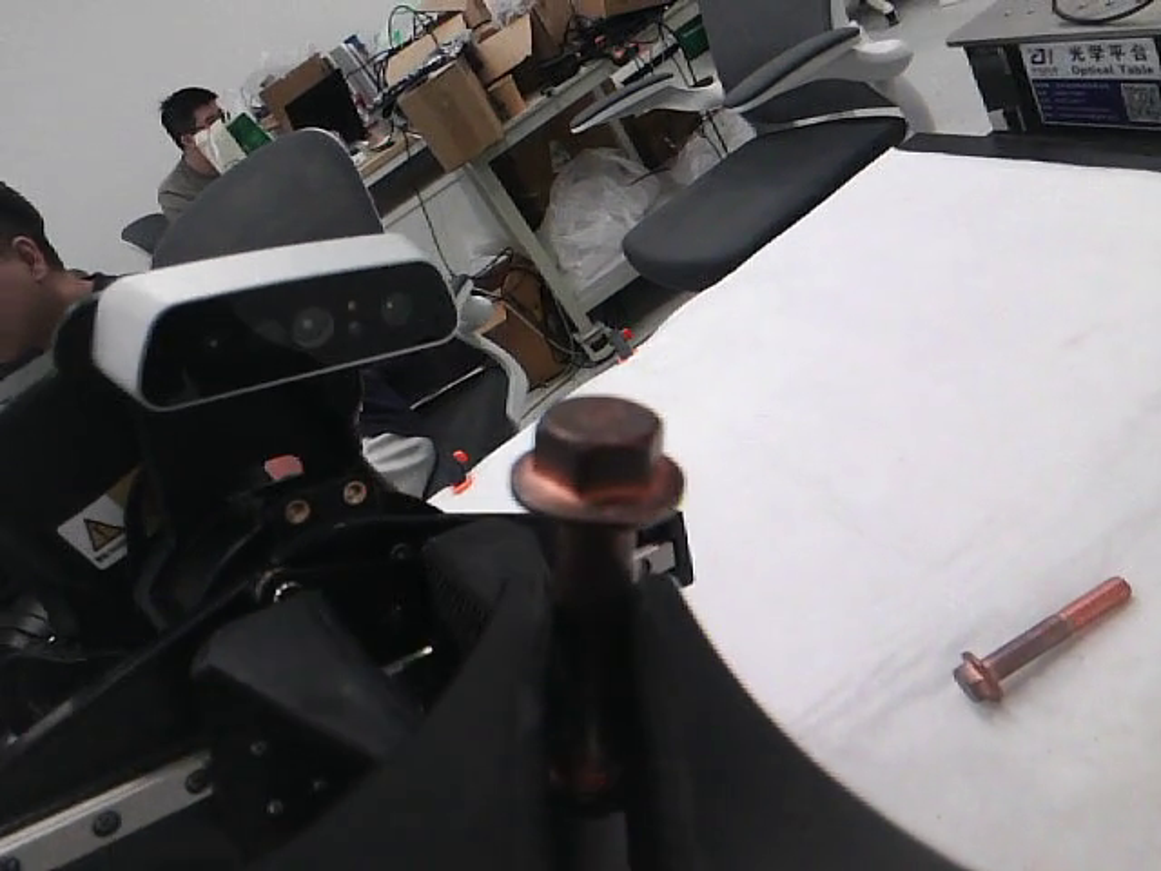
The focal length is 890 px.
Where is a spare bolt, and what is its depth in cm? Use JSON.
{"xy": [1045, 641], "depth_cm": 32.7}
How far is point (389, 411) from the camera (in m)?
1.45
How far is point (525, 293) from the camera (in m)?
2.42
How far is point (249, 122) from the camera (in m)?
2.87
